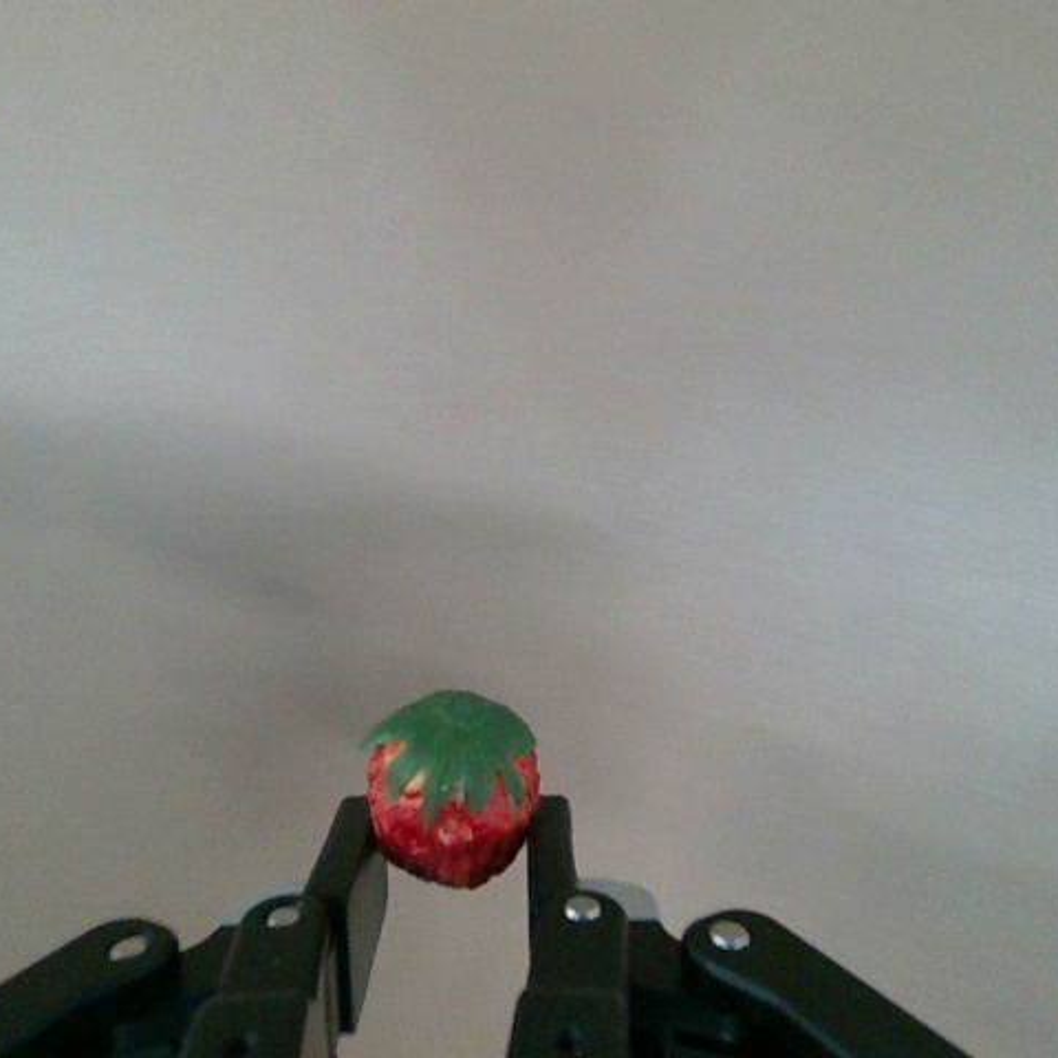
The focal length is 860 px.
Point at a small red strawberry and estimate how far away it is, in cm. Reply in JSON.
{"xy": [452, 765], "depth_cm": 13.5}
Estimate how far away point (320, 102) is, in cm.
29.5
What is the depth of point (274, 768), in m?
0.297
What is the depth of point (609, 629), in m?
0.283
